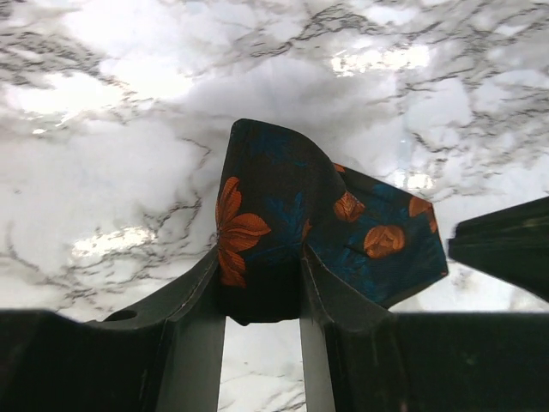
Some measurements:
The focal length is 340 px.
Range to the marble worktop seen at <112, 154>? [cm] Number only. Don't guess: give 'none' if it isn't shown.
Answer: 16.3
